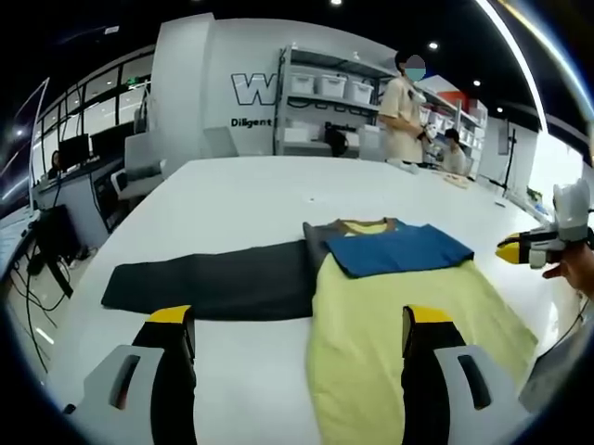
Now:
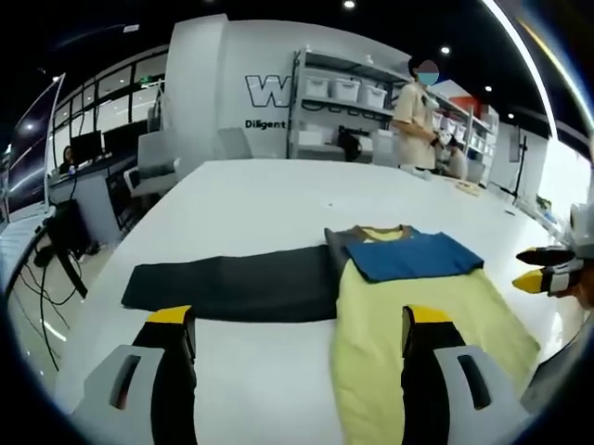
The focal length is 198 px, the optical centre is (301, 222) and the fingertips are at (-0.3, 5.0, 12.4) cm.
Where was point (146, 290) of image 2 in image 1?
[126, 290]
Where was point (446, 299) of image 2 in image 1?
[435, 293]
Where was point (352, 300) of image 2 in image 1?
[330, 297]
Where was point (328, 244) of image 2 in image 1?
[306, 238]
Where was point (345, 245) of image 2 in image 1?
[325, 239]
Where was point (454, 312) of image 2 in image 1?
[448, 309]
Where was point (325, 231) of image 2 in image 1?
[303, 225]
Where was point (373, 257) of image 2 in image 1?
[355, 251]
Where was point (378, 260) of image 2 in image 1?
[360, 254]
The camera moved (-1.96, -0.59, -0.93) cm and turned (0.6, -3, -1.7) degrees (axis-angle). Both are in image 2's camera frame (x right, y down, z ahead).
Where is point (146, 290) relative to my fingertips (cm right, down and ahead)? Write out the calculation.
In image 1: (126, 290)
Lens distortion: too large to triangulate
Estimated depth ≈ 19.9 cm
Right of the camera ≈ -21.5 cm
Down from the camera ≈ 9.4 cm
From the fingertips = (right, down, depth) - fingertips = (-21.5, 9.4, 19.9) - (-0.3, 5.0, 12.4) = (-21.2, 4.4, 7.5) cm
Between the fingers? no
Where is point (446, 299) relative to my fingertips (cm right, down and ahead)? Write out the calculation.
In image 1: (435, 293)
Lens distortion: too large to triangulate
Estimated depth ≈ 22.1 cm
Right of the camera ≈ 22.0 cm
Down from the camera ≈ 11.7 cm
From the fingertips = (right, down, depth) - fingertips = (22.0, 11.7, 22.1) - (-0.3, 5.0, 12.4) = (22.3, 6.7, 9.7) cm
Between the fingers? no
